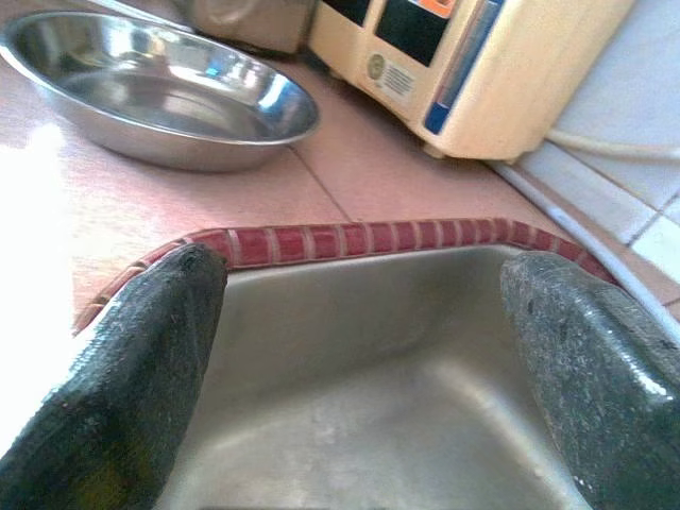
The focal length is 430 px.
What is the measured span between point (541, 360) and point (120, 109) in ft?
0.80

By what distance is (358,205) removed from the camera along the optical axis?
25.7 centimetres

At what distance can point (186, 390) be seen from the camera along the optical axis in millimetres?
75

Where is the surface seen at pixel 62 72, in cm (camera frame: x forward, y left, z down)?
(22.0, 14.4, -9.2)

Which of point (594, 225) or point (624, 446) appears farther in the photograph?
point (594, 225)

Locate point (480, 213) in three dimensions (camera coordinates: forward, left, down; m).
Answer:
(0.311, -0.106, -0.026)

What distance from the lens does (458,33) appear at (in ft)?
0.93

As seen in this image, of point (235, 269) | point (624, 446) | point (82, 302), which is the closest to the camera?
point (624, 446)

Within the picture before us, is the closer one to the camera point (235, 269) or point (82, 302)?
point (82, 302)

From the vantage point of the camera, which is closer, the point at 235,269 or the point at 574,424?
the point at 574,424

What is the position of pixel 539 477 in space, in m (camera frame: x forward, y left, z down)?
(0.313, -0.152, 0.172)

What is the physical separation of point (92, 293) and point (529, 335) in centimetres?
13.6

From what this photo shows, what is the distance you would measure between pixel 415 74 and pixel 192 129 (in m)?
0.17

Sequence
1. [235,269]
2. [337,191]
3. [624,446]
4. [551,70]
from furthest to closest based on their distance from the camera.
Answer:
[551,70], [337,191], [235,269], [624,446]

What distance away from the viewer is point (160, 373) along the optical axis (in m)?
0.07

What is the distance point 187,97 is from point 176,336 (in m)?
0.23

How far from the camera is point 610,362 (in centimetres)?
6.3

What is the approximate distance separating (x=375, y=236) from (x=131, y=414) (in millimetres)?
191

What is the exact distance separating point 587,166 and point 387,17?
8.79 inches

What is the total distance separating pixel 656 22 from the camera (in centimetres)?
33.6

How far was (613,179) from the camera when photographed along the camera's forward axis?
0.36 meters

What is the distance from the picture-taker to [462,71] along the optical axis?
0.944 feet

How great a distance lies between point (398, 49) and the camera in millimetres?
326
